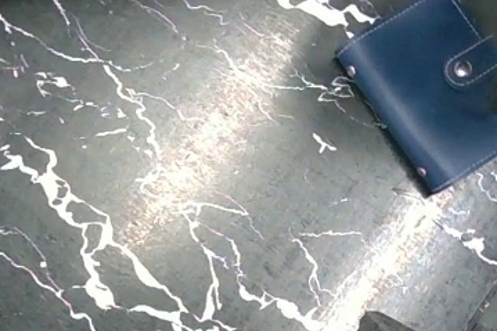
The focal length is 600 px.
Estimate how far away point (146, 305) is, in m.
0.354
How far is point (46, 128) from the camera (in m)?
0.364
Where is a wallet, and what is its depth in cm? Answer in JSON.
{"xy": [422, 64], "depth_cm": 34.8}
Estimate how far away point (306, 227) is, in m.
0.356
